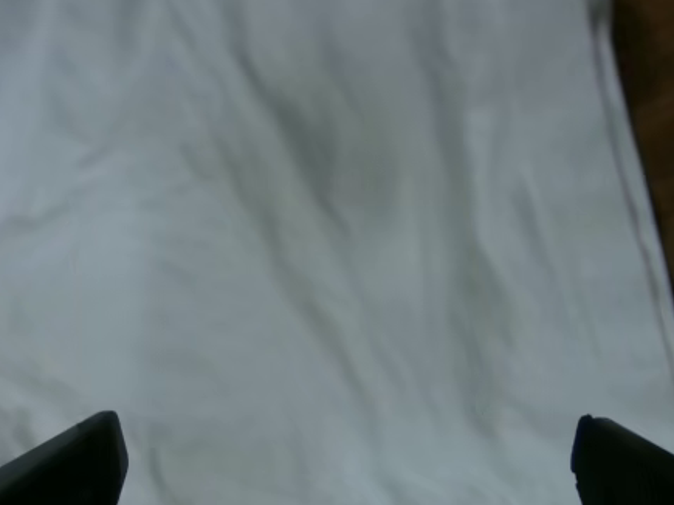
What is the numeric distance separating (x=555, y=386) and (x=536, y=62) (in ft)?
0.376

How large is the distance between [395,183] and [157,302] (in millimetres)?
164

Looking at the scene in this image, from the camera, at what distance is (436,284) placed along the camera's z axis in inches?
7.55

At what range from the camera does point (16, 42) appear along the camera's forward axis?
0.259 meters

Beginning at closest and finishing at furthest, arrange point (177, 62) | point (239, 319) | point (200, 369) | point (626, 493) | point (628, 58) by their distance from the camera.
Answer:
point (626, 493) → point (628, 58) → point (177, 62) → point (239, 319) → point (200, 369)

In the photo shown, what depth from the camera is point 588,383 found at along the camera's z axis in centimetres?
17.6

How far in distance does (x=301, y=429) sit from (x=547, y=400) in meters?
0.129

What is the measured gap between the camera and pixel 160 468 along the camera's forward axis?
35.0cm

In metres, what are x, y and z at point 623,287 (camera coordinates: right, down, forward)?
(0.093, 0.011, 0.158)

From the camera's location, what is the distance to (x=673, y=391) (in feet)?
0.533

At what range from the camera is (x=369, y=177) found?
189 mm

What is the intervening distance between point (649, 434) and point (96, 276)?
0.942 ft

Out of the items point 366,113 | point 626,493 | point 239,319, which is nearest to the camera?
point 626,493

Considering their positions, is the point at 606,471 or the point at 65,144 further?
the point at 65,144

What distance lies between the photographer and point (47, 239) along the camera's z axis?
12.26 inches

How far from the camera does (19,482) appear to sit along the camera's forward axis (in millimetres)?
67

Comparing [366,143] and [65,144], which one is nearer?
[366,143]

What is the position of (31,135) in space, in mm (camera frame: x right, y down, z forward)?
(-167, -64, 281)

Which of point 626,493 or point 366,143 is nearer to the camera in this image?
point 626,493

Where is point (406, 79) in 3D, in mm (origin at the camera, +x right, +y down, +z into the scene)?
(24, -58, 169)

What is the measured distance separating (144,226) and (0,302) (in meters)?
0.189

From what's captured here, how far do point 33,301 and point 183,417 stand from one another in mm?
136

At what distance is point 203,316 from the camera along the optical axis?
0.267 m
